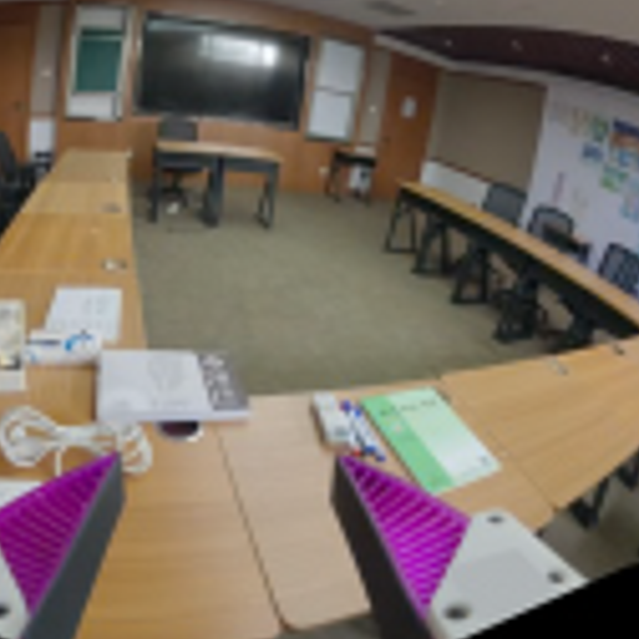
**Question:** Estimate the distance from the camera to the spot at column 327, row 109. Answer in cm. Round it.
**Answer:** 588 cm.

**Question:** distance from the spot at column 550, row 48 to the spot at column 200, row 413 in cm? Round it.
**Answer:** 490 cm.

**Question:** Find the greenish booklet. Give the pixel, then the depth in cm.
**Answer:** column 418, row 438, 87 cm

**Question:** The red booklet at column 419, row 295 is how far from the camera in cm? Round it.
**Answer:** I don't see the red booklet anywhere in the frame.

